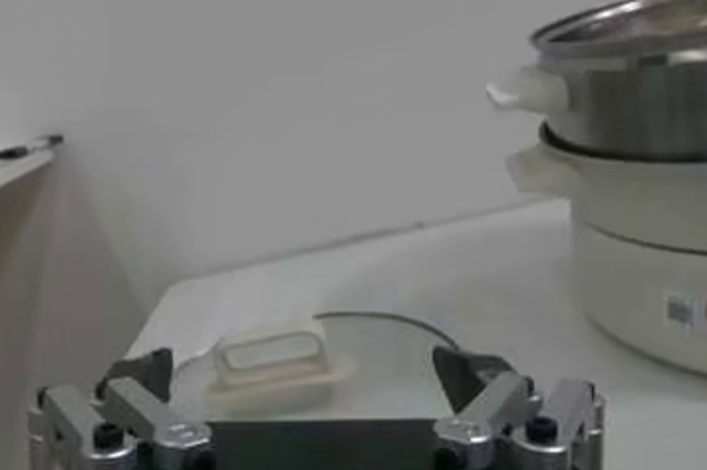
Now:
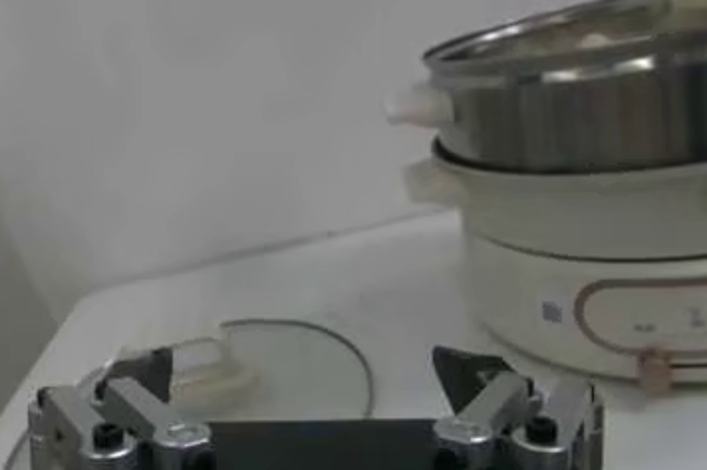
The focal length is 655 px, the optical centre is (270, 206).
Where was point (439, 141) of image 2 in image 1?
[548, 127]
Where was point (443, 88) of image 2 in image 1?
[555, 71]
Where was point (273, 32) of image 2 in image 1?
[362, 18]
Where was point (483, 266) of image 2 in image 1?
[596, 261]
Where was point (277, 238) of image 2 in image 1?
[365, 230]
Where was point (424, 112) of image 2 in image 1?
[533, 96]
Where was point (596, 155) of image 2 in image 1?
out of view
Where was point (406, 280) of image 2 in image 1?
[505, 274]
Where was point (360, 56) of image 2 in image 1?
[454, 40]
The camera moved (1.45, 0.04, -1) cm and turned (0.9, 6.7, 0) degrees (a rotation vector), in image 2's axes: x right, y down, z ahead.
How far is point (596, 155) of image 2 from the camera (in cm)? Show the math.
Same point in image 1: out of view, so can't triangulate
Depth by eye ≈ 37.1 cm
